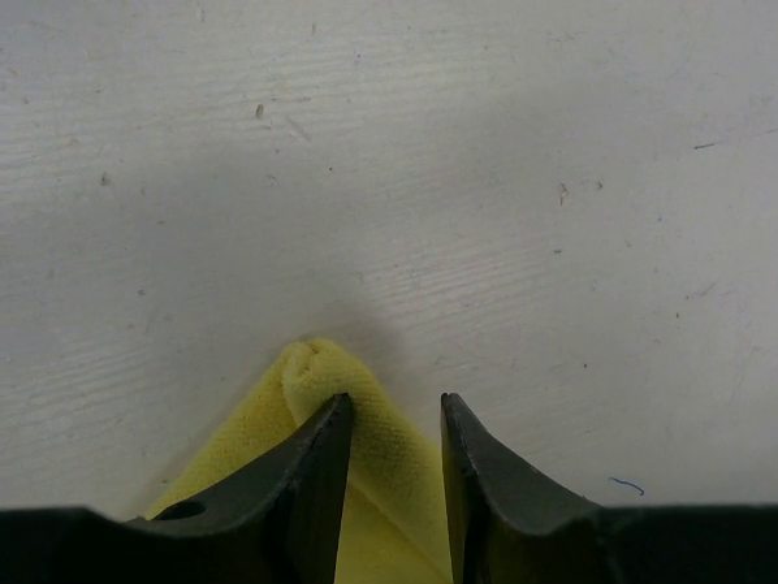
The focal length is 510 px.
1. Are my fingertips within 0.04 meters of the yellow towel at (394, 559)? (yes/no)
no
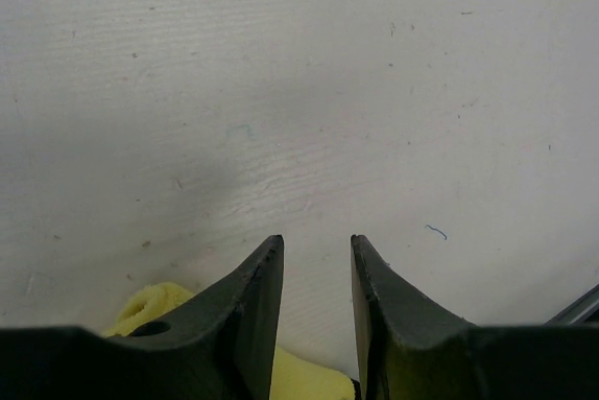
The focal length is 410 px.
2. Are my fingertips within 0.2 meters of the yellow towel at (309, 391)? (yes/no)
yes
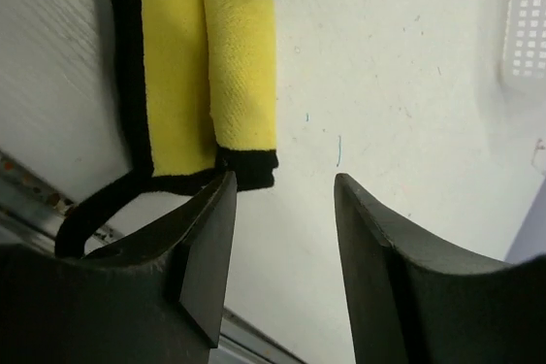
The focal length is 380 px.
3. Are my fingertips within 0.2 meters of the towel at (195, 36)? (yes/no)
yes
